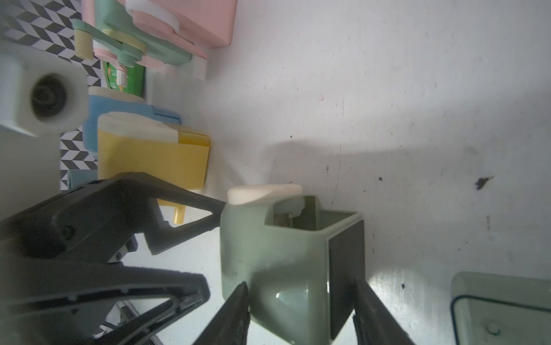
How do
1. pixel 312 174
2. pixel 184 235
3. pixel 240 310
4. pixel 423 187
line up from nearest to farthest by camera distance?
pixel 240 310
pixel 423 187
pixel 312 174
pixel 184 235

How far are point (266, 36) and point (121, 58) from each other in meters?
0.179

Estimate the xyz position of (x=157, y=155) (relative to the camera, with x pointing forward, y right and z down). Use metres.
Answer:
(0.172, -0.112, -0.017)

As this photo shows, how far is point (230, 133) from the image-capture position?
0.186 meters

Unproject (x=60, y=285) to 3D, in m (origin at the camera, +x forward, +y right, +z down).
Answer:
(0.079, -0.092, 0.041)

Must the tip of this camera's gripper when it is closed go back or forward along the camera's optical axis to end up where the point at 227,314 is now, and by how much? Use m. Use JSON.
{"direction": "back", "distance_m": 0.024}

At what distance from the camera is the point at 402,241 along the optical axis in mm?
104

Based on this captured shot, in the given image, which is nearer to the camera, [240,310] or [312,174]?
[240,310]

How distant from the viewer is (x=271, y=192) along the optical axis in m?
0.110

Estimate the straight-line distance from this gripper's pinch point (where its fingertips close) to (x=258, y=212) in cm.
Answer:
3.8

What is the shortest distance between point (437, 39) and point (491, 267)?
10.1 cm

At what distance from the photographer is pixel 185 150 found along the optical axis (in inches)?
7.38

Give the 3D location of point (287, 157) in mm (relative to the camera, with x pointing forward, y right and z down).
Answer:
(146, 3, -13)

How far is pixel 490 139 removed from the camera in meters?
0.084

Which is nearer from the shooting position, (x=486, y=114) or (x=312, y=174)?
(x=486, y=114)

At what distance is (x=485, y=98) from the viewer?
85 mm

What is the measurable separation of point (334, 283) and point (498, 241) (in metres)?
0.074

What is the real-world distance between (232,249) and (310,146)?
0.079 m

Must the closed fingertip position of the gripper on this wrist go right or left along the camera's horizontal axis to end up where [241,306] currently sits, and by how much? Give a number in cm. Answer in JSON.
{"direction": "left", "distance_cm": 2.2}

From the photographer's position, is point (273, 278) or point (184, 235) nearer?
point (273, 278)

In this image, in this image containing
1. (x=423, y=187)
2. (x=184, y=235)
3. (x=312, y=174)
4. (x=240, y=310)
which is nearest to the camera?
(x=240, y=310)

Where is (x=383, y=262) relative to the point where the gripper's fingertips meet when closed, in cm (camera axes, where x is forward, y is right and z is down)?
(1.5, 5.2, -0.6)

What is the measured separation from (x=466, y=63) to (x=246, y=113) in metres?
0.143

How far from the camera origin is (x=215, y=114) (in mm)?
200

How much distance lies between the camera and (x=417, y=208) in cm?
10.0

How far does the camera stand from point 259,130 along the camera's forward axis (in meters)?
0.163

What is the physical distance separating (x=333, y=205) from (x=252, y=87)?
115 millimetres
